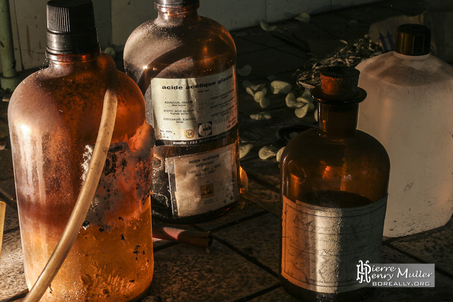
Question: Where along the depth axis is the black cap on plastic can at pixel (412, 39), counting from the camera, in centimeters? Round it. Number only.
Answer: 80

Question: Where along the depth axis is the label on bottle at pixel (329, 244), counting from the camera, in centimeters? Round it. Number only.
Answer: 72

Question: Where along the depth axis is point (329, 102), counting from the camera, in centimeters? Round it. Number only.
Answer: 70

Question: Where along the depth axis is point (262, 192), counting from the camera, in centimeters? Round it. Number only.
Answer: 97

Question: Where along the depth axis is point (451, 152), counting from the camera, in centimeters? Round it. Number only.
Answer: 84

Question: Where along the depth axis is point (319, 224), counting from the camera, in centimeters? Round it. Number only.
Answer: 72

